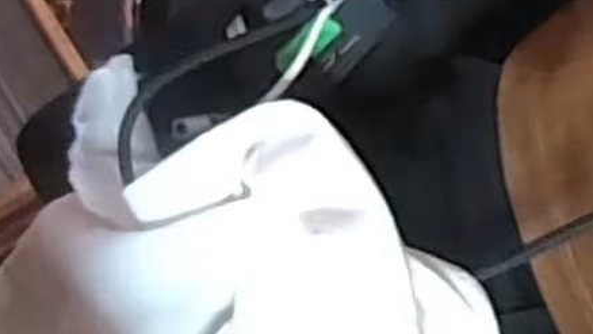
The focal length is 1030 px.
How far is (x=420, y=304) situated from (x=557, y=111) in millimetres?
103

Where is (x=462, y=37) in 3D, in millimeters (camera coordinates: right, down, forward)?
(85, -68, 543)

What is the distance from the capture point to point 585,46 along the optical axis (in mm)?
452

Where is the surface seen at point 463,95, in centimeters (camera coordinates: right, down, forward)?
(7.6, -3.3, 48.2)

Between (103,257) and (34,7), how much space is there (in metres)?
0.599

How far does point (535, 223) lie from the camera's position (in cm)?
43.1

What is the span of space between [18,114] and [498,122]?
56.2 centimetres

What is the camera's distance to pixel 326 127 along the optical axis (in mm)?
379

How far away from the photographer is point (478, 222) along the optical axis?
1.468ft

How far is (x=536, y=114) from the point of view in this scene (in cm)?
45.0

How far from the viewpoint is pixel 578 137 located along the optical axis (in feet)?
1.412

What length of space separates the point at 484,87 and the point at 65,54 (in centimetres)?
53.9

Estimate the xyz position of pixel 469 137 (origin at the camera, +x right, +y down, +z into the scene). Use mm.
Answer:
(76, -14, 470)

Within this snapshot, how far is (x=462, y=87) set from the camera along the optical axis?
0.484 metres

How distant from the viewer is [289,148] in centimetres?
37.8

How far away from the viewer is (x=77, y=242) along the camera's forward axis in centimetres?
43.3
